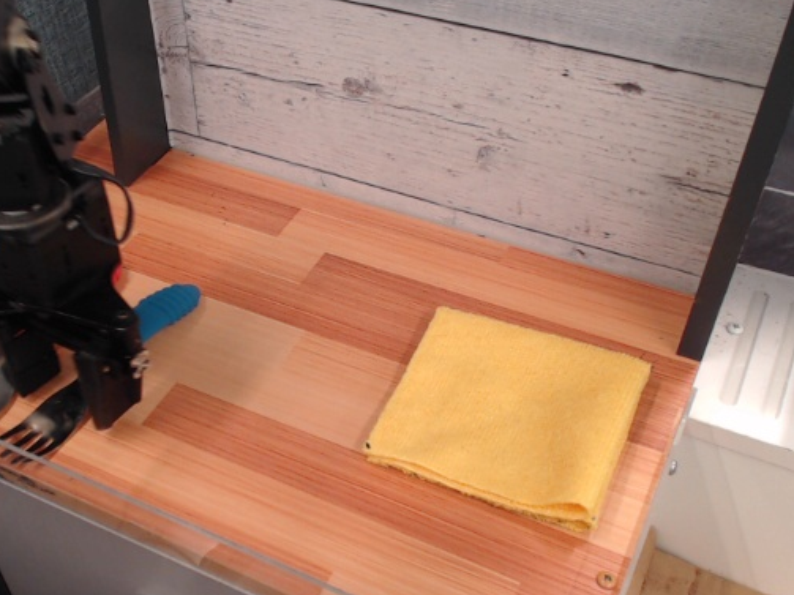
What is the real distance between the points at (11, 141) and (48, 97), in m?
0.023
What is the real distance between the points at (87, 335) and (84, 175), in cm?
6.9
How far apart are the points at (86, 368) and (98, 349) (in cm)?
1.2
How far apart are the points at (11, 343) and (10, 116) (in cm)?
12.0
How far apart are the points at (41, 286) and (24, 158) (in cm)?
5.8
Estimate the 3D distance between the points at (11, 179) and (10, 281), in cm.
5.6
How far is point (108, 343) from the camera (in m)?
0.411
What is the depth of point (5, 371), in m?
0.463
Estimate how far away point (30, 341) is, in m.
0.464
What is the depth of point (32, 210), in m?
0.383
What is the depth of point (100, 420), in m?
0.441
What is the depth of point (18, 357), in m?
0.460
